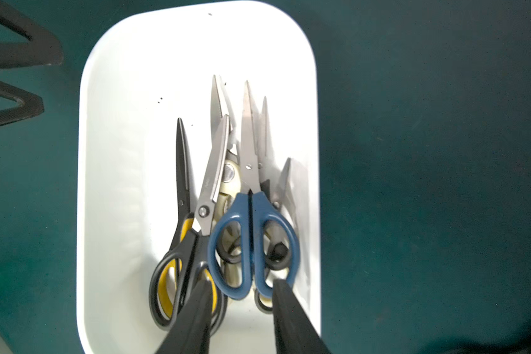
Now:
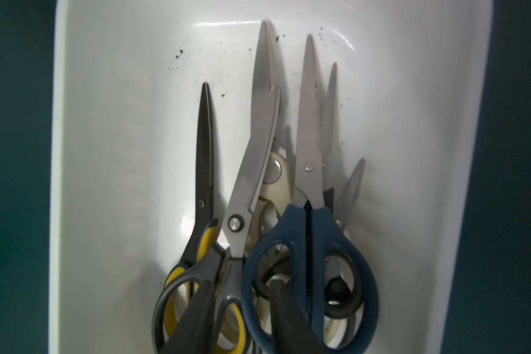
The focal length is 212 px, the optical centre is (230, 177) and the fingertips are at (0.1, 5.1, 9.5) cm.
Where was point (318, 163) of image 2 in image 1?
[255, 162]
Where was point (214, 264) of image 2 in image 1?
[191, 241]
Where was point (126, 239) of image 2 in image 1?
[128, 236]
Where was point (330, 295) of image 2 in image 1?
[276, 256]
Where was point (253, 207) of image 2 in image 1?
[215, 199]
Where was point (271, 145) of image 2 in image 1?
[225, 155]
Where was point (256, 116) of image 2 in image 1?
[214, 136]
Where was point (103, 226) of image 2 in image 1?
[109, 224]
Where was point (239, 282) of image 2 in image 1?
[208, 251]
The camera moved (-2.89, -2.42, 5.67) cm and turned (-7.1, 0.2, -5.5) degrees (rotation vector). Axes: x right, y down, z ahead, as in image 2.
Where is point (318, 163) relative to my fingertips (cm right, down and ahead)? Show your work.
In image 1: (255, 162)
Lens distortion: small
Without the rotation = (255, 162) rotated by (7.1, -0.2, 5.5) degrees = (257, 138)
Shift in x = 257 - 318 = -61 px
Pixels from centre = 257 - 230 = 27 px
Depth = (focal length * move right - pixels from centre * move ahead) / shift = (212 * (-2.89) - 27 * 5.67) / (-61) = (-612.68 - 153.09) / (-61) = -765.77 / (-61) = 12.6 cm
Right of the camera = (x - centre x) * depth / focal length = (318 - 230) * 12.6 / 212 = 5.2 cm
Down from the camera = (y - centre y) * depth / focal length = (163 - 177) * 12.6 / 212 = -0.8 cm
From the fingertips = (right, down, depth) - fingertips = (5.2, -0.8, 12.6) - (0.1, 5.1, 9.5) = (5.1, -5.9, 3.1) cm
Between the fingers? no
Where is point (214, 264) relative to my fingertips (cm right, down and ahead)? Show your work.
In image 1: (191, 241)
Lens distortion: small
Without the rotation = (191, 241) rotated by (7.1, -0.2, 5.5) degrees = (187, 209)
Shift in y = 209 - 264 = -55 px
Pixels from centre = 209 - 177 = 32 px
Depth = (focal length * move down - pixels from centre * move ahead) / shift = (212 * (-2.42) - 32 * 5.67) / (-55) = (-513.04 - 181.44) / (-55) = -694.48 / (-55) = 12.6 cm
Right of the camera ≈ -0.9 cm
Down from the camera ≈ 4.8 cm
From the fingertips = (right, down, depth) - fingertips = (-0.9, 4.8, 12.6) - (0.1, 5.1, 9.5) = (-1.0, -0.3, 3.1) cm
Between the fingers? no
